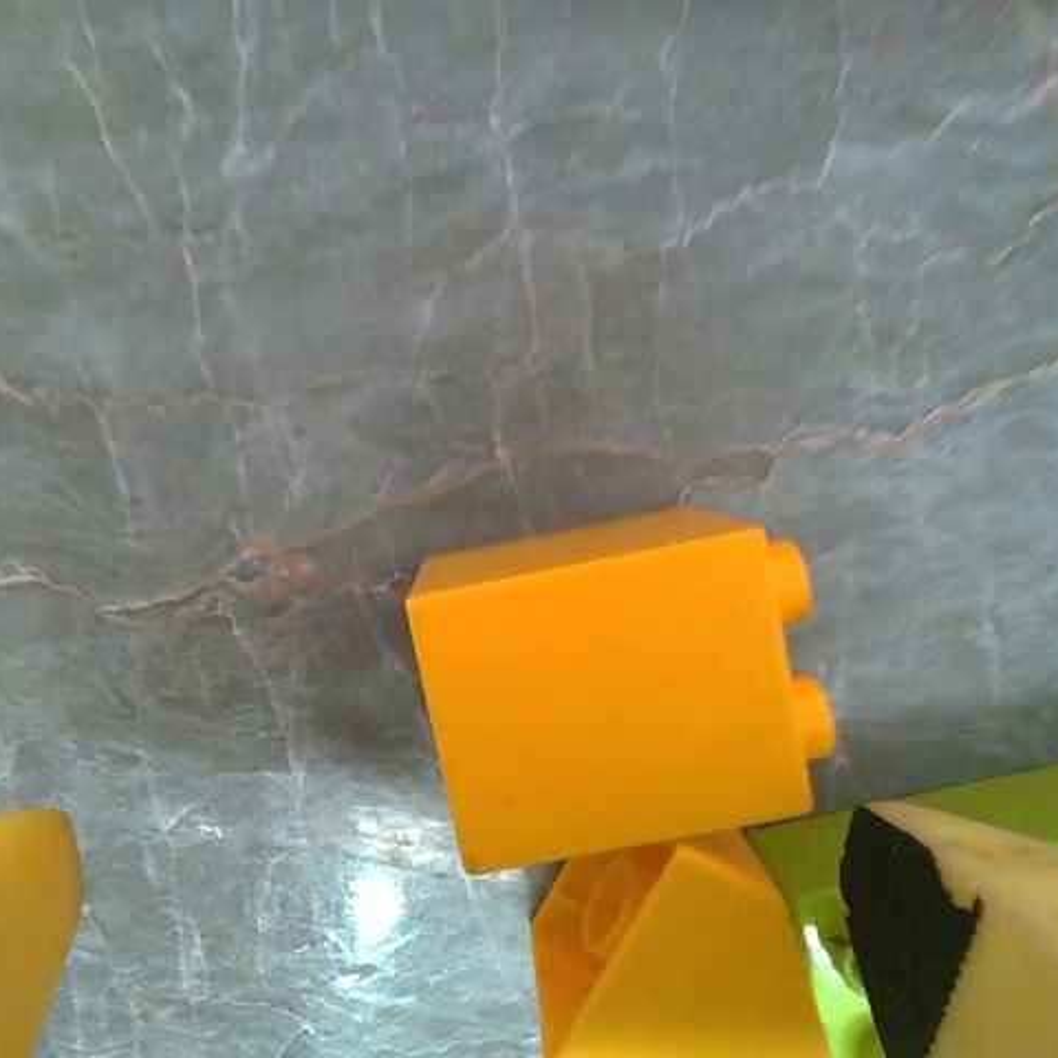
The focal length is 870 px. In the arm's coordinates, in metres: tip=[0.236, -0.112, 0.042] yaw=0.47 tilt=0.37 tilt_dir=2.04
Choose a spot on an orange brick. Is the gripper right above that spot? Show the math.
Orange brick: pixel (613, 684)
Spot straight below the gripper: (447, 849)
Gap right in the image ≈ 0.017 m
Gap up in the image ≈ 0.018 m
Image right, in the arm's axes = (cos(yaw), sin(yaw)) = (cos(0.47), sin(0.47)) = (0.892, 0.453)
Image up, in the arm's axes = (-sin(yaw), cos(yaw)) = (-0.453, 0.892)
Move = gap right · image right + gap up · image up = 0.017 · (0.892, 0.453) + 0.018 · (-0.453, 0.892) = (0.007, 0.024) m
New position = tip + move = (0.236, -0.112) + (0.007, 0.024) = (0.243, -0.088) m
Length of the move = √(0.007² + 0.024²) = 0.025 m
Lined up (within 0.02 m)? 0.025 ≥ 0.02, so no
